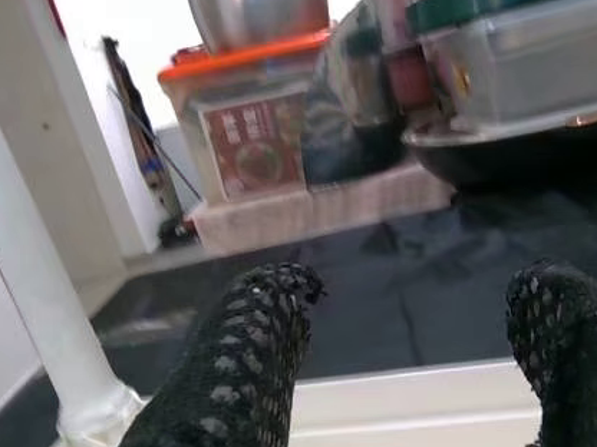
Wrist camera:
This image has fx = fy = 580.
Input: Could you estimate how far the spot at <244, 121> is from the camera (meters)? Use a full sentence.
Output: The distance between the lens and the spot at <244, 121> is 1.050 meters.
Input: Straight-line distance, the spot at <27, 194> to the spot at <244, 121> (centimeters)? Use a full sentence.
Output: From the spot at <27, 194> to the spot at <244, 121> it is 70.3 centimeters.
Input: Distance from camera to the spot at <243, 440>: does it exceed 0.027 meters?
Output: yep
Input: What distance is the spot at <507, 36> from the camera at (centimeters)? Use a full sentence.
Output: From where the picture was taken, the spot at <507, 36> is about 65.5 centimeters away.
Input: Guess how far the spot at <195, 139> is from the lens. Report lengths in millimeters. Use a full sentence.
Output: Looking through the camera, the spot at <195, 139> is about 1082 millimeters away.
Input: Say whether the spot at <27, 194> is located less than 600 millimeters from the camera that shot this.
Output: yep
